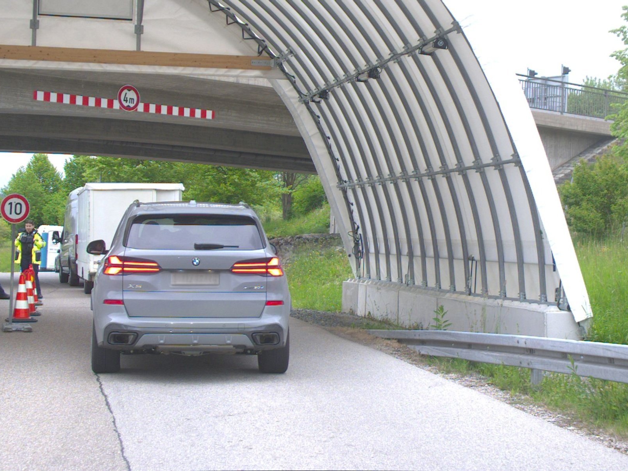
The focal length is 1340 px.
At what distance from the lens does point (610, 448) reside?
9.82m

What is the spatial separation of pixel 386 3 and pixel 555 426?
912 cm

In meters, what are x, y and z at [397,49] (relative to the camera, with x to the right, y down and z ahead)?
(1.20, -2.67, 19.44)

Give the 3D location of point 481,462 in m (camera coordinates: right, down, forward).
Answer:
(1.12, 1.51, 9.03)

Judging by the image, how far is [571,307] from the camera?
16140 millimetres

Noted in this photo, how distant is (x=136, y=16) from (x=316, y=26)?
4.23 meters

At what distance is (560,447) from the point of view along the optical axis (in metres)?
9.52

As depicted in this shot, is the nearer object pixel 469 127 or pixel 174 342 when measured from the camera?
pixel 174 342

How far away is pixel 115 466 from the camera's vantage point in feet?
27.9

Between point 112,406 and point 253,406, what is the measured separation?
1.19 meters

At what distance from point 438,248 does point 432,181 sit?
52.3 inches

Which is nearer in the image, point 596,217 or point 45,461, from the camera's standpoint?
point 45,461

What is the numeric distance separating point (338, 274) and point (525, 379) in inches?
784

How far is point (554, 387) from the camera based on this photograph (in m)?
12.8

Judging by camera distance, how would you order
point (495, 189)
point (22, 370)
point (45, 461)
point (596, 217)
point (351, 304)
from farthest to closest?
point (596, 217) > point (351, 304) > point (495, 189) > point (22, 370) > point (45, 461)

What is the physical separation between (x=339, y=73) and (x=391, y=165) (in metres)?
1.82

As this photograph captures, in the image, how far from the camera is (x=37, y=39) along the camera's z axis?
24.5 meters

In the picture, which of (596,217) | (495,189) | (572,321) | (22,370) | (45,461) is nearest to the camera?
(45,461)

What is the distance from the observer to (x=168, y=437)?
31.8 ft

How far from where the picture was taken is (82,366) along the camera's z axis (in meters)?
14.4

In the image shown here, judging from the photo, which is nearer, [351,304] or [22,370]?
[22,370]

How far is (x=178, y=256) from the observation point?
494 inches

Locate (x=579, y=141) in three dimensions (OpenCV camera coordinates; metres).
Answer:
(9.54, -3.37, 48.50)
